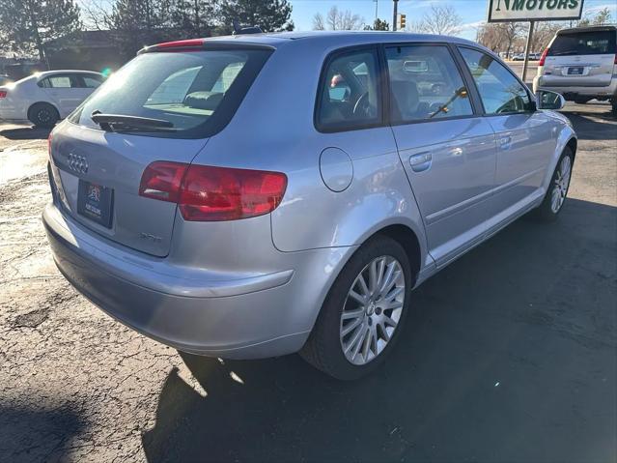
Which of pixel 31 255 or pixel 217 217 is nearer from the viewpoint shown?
pixel 217 217

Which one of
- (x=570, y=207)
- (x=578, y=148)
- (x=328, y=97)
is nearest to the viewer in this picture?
(x=328, y=97)

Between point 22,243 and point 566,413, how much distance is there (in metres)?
4.48

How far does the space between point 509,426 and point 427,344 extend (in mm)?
695

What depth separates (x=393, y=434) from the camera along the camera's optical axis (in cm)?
211

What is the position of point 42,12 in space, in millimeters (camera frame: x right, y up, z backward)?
(-21017, 17347, -36133)

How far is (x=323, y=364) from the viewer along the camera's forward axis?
226cm

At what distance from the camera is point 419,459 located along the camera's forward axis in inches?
77.8

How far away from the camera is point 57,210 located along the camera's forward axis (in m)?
2.57

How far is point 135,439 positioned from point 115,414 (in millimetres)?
227

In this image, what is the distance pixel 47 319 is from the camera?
9.93 feet

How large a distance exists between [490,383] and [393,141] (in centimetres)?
137

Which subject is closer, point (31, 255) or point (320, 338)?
point (320, 338)

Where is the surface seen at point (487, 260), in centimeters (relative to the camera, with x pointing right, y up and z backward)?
(151, -24, -386)

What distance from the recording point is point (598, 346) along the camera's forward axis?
2.71 m

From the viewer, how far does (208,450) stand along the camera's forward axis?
203 cm

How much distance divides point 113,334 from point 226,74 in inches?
70.2

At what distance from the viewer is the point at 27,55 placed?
39.0 meters

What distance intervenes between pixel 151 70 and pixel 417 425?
7.52ft

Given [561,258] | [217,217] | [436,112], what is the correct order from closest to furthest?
1. [217,217]
2. [436,112]
3. [561,258]

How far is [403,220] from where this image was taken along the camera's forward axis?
237 cm

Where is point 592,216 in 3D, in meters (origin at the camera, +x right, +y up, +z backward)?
(3.03, 0.17, -4.88)
